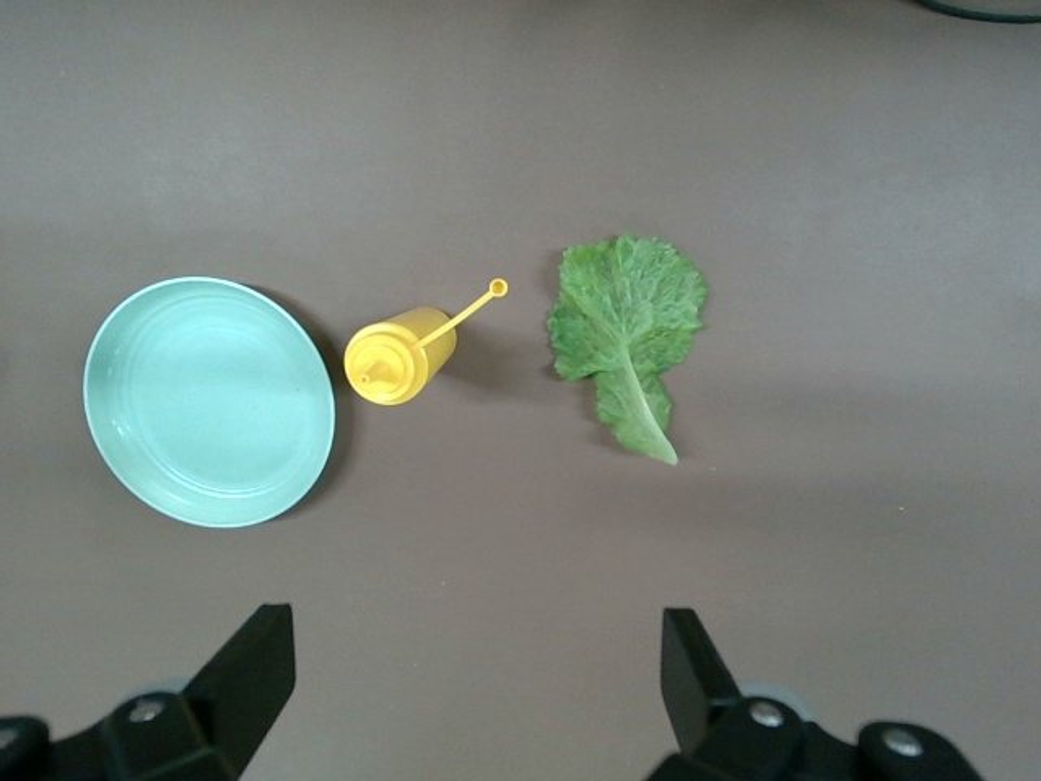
If the photo were rotated 180 degrees, would the green lettuce leaf be to the right or left of the yellow squeeze bottle at (392, 357)?
Left
To approach the yellow squeeze bottle at (392, 357) from the side away from the green lettuce leaf, do I come in from the left or right, in the camera view?
Left
